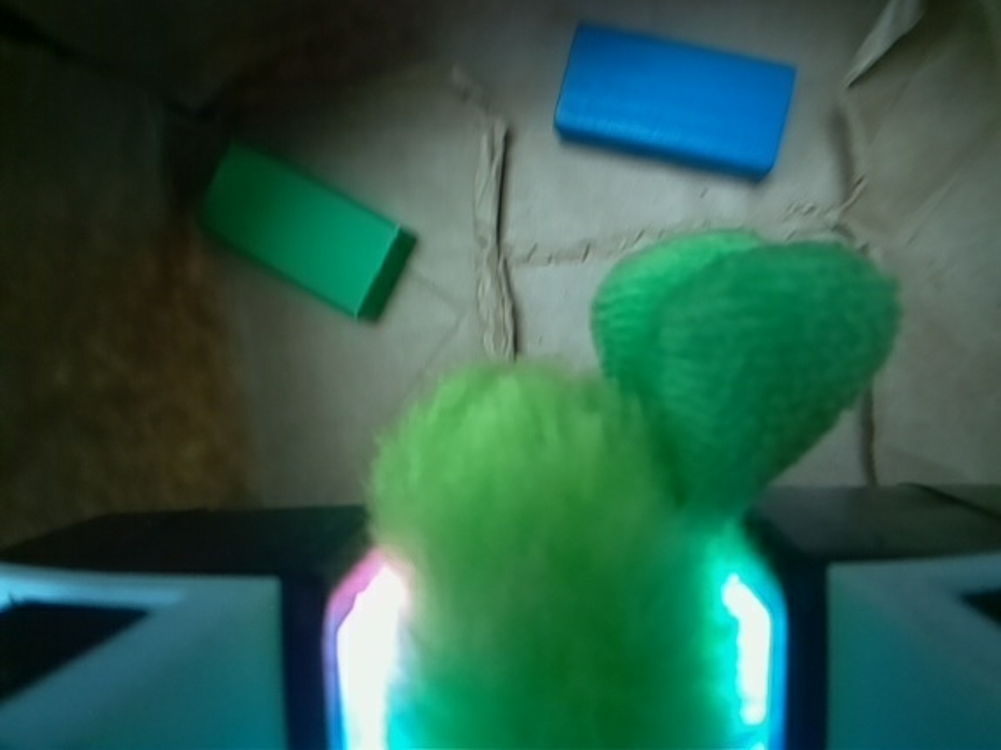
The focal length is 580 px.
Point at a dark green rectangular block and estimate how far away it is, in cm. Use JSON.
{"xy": [281, 218], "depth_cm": 17.2}
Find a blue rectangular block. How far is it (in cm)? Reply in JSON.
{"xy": [648, 96], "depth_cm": 15.7}
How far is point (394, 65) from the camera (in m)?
0.177
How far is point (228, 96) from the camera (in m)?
0.177
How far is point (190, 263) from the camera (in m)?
0.182
